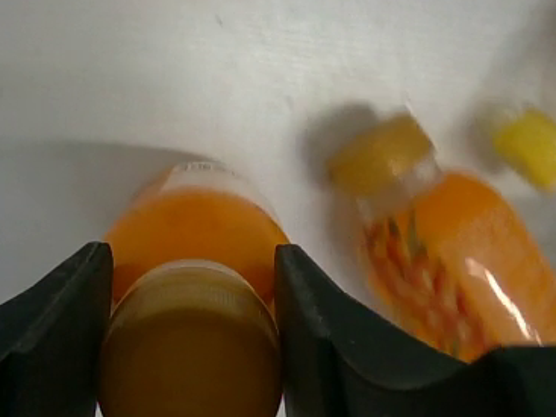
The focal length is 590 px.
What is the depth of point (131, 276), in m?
0.151
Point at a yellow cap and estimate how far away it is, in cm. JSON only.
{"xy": [191, 354], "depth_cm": 11.5}
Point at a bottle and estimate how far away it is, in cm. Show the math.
Pixel: (450, 258)
Endpoints: (385, 299), (513, 213)
Span in pixels = √((513 − 385)² + (299 − 213)²) = 154 px
Actual span ≈ 5.6 cm
Depth = focal length × actual span / span in pixels = 590 × 5.6 / 154 = 21.5 cm
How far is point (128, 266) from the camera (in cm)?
15.4
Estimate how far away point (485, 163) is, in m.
0.262
